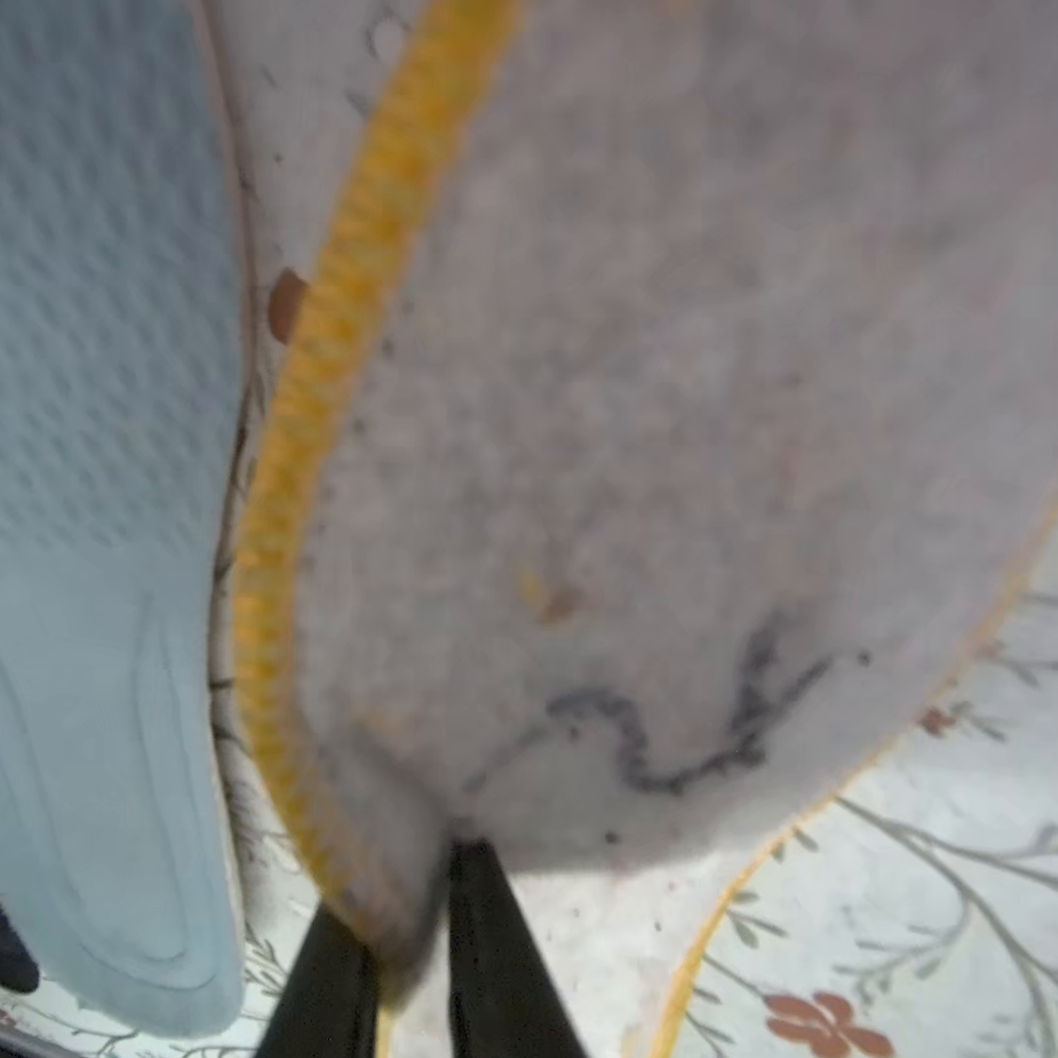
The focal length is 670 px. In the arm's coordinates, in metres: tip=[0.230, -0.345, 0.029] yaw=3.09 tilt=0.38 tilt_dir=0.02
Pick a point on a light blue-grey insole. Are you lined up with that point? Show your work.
Light blue-grey insole: at (18, 421)
Spot straight below the gripper: (433, 874)
Gap right in the picture ≈ -0.075 m
Gap up in the picture ≈ 0.049 m
Picture right, in the arm's axes = (cos(yaw), sin(yaw)) = (cos(3.09), sin(3.09)) = (-0.999, 0.052)
Picture up, in the arm's axes = (-sin(yaw), cos(yaw)) = (-0.052, -0.999)
Move = gap right × picture right + gap up × picture up = -0.075 × (-0.999, 0.052) + 0.049 × (-0.052, -0.999) = (0.072, -0.053) m
Goal = tip + move = (0.230, -0.345) + (0.072, -0.053) = (0.302, -0.398) m
Distance to move = √(0.072² + (-0.053)²) = 0.089 m
Lined up (within 0.02 m)? 0.089 ≥ 0.02, so no
